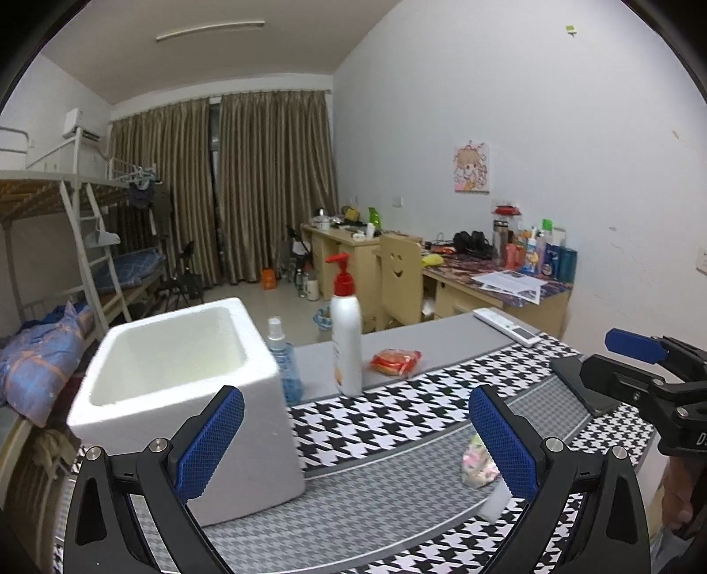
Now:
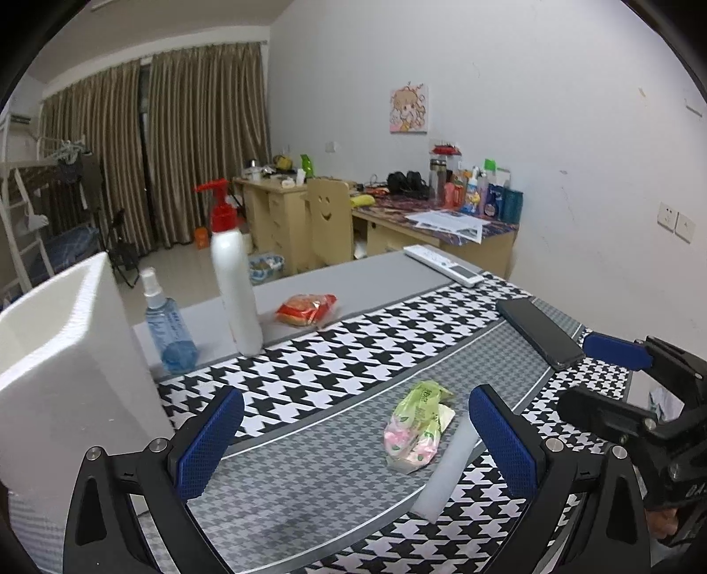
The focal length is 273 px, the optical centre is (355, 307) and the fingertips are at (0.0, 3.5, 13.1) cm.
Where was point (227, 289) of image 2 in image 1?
[344, 343]
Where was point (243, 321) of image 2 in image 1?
[351, 369]
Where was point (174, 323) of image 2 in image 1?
[286, 364]
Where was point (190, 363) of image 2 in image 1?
[296, 398]
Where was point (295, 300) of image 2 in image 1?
[387, 353]
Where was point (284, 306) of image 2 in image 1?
[378, 357]
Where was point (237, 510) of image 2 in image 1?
[343, 512]
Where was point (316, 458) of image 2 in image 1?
[408, 475]
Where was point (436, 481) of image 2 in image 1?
[496, 494]
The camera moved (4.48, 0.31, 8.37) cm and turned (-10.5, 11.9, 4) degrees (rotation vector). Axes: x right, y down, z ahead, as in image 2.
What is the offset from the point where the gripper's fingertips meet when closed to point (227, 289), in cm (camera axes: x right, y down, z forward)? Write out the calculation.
Same point in image 1: (344, 343)
Lens distortion: too large to triangulate
Estimated depth ≈ 25.4 cm
Right of the camera ≈ -12.9 cm
Down from the camera ≈ -1.8 cm
From the fingertips = (right, down, depth) - fingertips = (-12.9, -1.8, 25.4) - (0.0, 3.5, 13.1) = (-12.9, -5.3, 12.3) cm
Between the fingers? no
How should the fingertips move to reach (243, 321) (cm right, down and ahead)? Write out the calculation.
Same point in image 1: (351, 369)
Lens distortion: too large to triangulate
Estimated depth ≈ 27.7 cm
Right of the camera ≈ -12.2 cm
Down from the camera ≈ 1.5 cm
From the fingertips = (right, down, depth) - fingertips = (-12.2, 1.5, 27.7) - (0.0, 3.5, 13.1) = (-12.2, -2.0, 14.6) cm
Between the fingers? no
